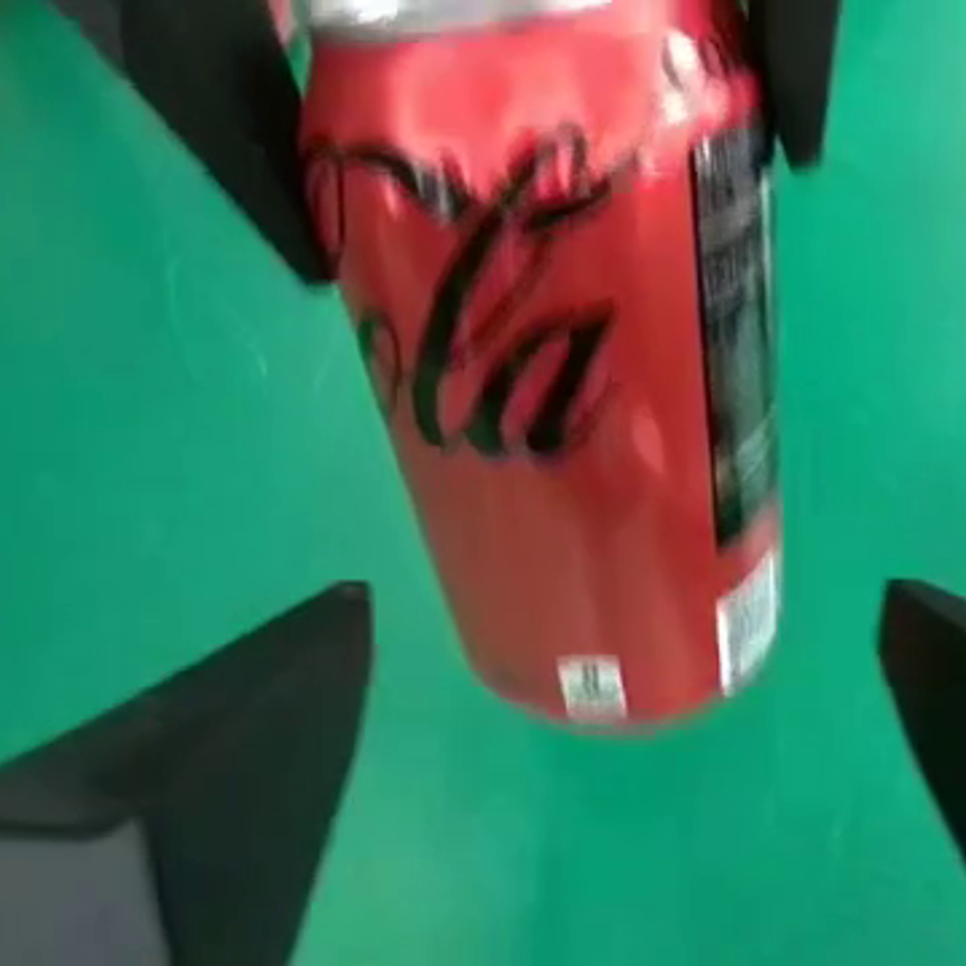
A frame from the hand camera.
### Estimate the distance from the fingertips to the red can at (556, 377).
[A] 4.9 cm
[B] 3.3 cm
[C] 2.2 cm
B

